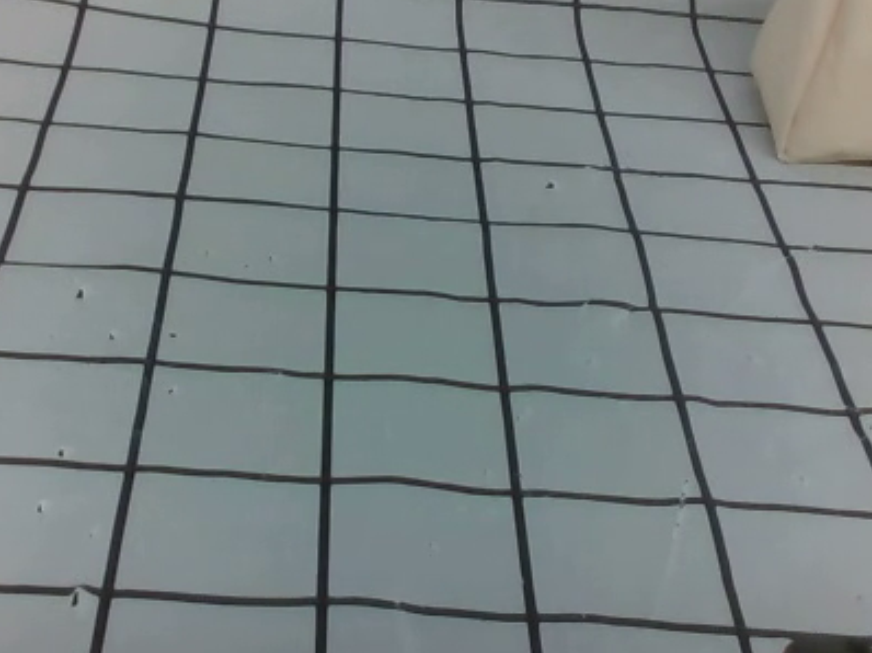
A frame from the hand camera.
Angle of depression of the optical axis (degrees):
38
